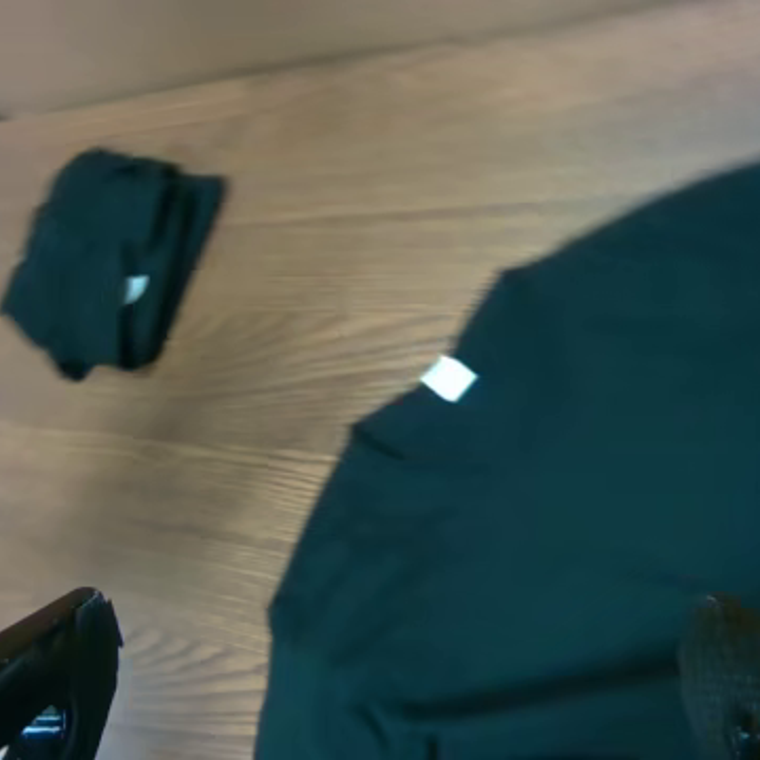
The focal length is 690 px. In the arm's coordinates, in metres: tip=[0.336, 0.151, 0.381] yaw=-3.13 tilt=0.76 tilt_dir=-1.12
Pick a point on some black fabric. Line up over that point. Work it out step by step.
Black fabric: pixel (756, 425)
Where the gripper would land: (629, 567)
Gap right in the picture ≈ 0.084 m
Gap up in the picture ≈ 0.088 m
Picture right, in the arm's axes = (cos(yaw), sin(yaw)) = (cos(-3.13), sin(-3.13)) = (-1.000, -0.012)
Picture up, in the arm's axes = (-sin(yaw), cos(yaw)) = (0.012, -1.000)
Move = gap right · picture right + gap up · picture up = 0.084 · (-1.000, -0.012) + 0.088 · (0.012, -1.000) = (-0.083, -0.089) m
New position = tip + move = (0.336, 0.151) + (-0.083, -0.089) = (0.253, 0.062) m
Length of the move = √((-0.083)² + (-0.089)²) = 0.122 m
Lined up already (within 0.02 m)? 0.122 ≥ 0.02, so no
